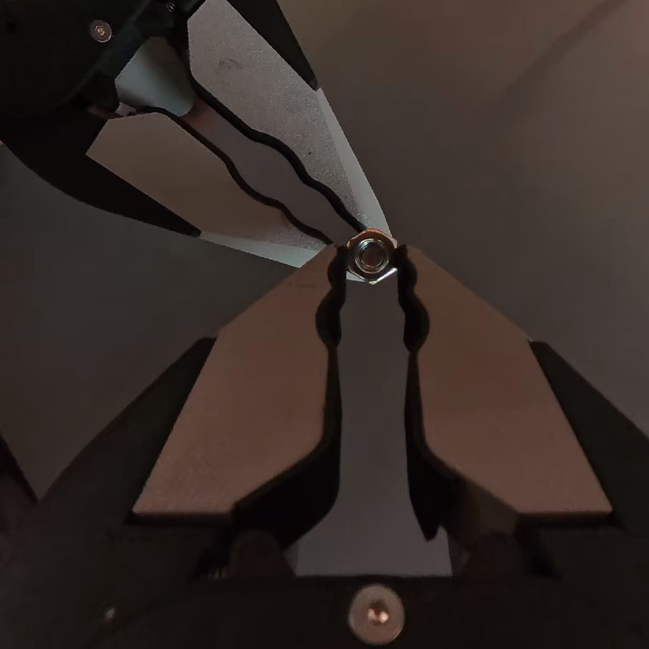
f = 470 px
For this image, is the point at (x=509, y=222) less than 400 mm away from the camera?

yes

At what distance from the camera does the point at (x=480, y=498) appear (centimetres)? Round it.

about 7 cm

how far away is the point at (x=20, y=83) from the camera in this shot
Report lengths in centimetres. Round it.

about 14 cm

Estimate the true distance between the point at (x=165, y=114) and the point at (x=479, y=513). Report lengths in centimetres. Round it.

about 14 cm

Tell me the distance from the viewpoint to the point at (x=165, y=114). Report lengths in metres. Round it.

about 0.15 m

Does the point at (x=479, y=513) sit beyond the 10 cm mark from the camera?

no

